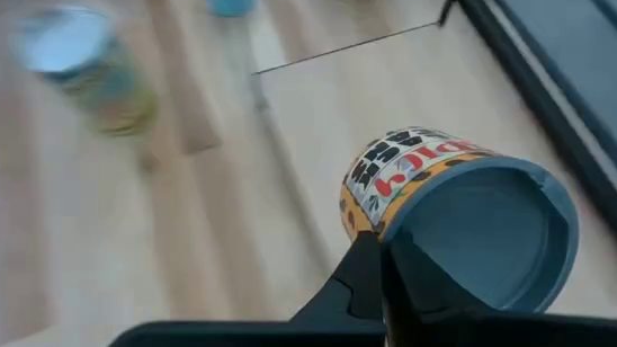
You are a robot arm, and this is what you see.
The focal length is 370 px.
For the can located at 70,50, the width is 6.0 cm.
